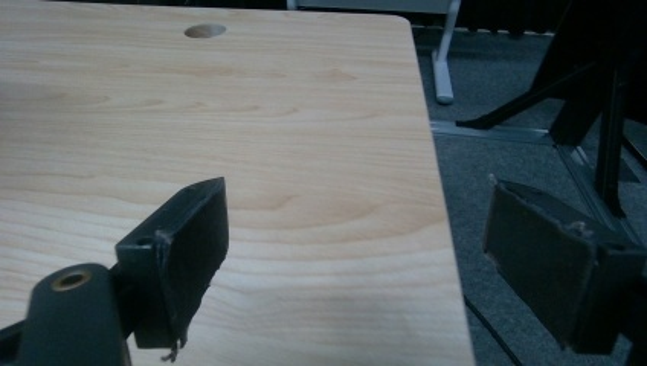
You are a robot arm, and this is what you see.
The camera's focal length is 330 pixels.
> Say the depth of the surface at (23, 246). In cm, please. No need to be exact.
18 centimetres
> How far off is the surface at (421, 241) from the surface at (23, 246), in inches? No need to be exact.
9 inches
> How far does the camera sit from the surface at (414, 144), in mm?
243 millimetres
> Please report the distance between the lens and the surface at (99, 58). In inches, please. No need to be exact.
14 inches
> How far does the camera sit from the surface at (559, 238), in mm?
69 millimetres
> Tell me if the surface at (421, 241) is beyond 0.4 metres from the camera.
no
